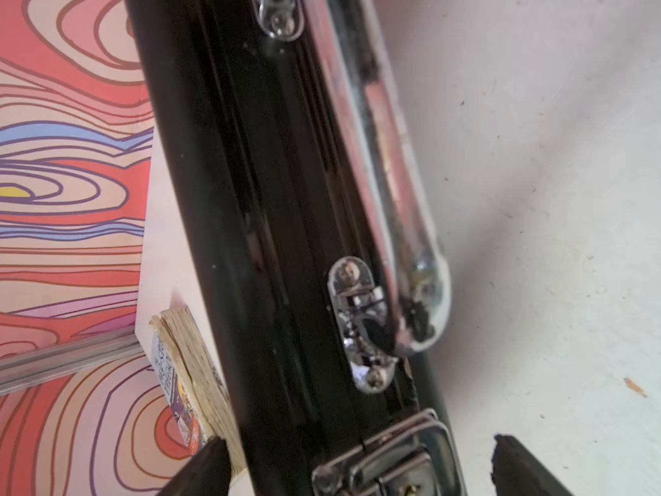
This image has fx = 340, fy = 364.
**Question:** Find the depth of the latch near 388,488. Round it. Answer in a sentence.
**Answer:** The camera is separated from the latch near 388,488 by 3 inches.

